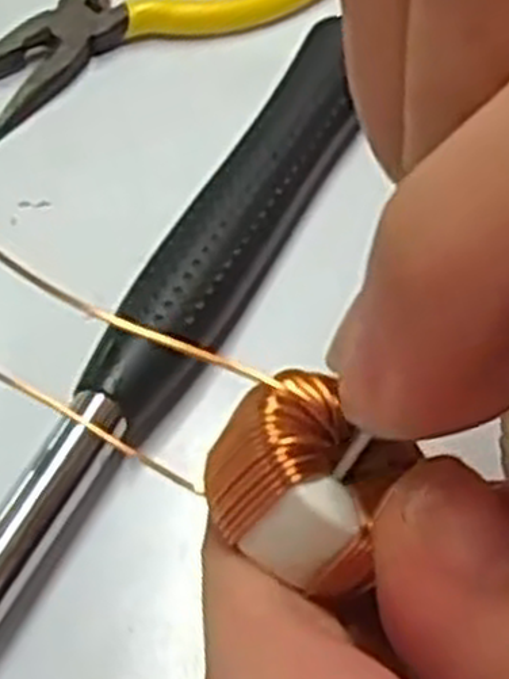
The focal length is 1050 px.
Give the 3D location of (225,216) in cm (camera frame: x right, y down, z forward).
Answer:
(-0.7, -2.7, 25.1)

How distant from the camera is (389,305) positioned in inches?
3.88

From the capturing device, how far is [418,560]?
0.10m

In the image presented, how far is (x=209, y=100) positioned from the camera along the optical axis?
302mm

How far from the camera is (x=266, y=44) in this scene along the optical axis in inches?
12.38

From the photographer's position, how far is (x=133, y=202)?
280 millimetres

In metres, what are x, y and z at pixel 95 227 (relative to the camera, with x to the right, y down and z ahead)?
(-0.041, -0.028, 0.273)

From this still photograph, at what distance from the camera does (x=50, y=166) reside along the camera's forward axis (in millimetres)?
285

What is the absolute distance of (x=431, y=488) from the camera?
0.349ft

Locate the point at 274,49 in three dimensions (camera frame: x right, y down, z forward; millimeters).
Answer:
(4, -78, 312)

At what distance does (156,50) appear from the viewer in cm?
31.2

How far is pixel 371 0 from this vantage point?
11.1cm
